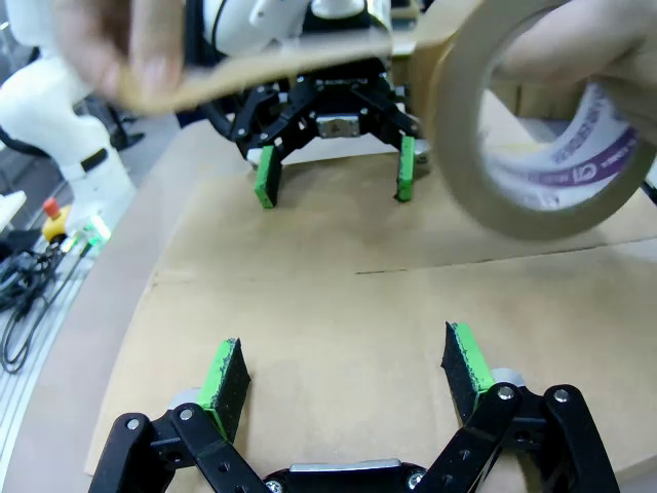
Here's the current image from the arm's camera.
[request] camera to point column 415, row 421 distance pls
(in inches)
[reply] 4.9
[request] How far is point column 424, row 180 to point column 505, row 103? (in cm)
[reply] 251.2
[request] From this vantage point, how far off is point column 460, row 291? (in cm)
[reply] 16.4
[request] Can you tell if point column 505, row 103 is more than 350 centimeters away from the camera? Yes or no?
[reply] No.
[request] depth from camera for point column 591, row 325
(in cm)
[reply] 13.5
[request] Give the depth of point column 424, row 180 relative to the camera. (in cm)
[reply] 25.1
